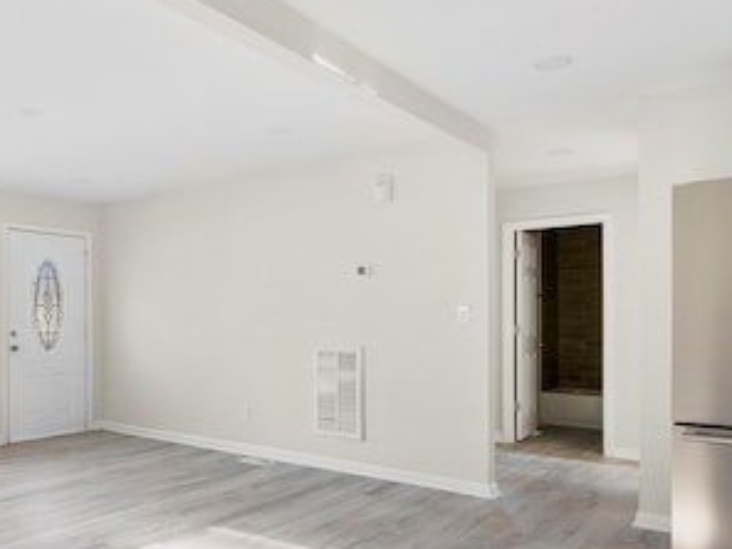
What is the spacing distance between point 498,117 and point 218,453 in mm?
3661

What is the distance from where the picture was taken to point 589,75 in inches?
166

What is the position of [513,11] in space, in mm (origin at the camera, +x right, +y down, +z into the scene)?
(583, -1129, 3332)

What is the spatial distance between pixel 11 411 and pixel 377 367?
3.70 meters

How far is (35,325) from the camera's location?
6.70 meters

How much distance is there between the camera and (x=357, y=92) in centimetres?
366

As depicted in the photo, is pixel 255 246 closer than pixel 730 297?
No

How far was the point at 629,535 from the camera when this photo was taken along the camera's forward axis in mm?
4372

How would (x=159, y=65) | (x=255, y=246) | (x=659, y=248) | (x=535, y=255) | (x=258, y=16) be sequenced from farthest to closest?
(x=535, y=255)
(x=255, y=246)
(x=659, y=248)
(x=159, y=65)
(x=258, y=16)

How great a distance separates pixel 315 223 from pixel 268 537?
2892 millimetres

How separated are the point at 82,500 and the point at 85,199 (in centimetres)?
374

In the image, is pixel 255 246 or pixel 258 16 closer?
pixel 258 16

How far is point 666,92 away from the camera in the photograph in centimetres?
453

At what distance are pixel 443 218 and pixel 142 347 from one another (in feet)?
11.6

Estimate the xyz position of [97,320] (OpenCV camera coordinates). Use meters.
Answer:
(-3.02, 0.51, 7.37)

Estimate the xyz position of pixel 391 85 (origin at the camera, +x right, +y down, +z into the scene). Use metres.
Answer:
(0.09, -1.02, 4.01)

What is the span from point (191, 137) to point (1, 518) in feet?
9.55

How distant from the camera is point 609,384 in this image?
270 inches

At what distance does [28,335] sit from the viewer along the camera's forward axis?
21.7ft

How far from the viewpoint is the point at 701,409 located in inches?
147

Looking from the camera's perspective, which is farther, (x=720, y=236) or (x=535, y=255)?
(x=535, y=255)

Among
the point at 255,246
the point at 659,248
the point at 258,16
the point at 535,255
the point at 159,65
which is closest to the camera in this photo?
the point at 258,16

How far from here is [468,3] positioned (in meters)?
3.22
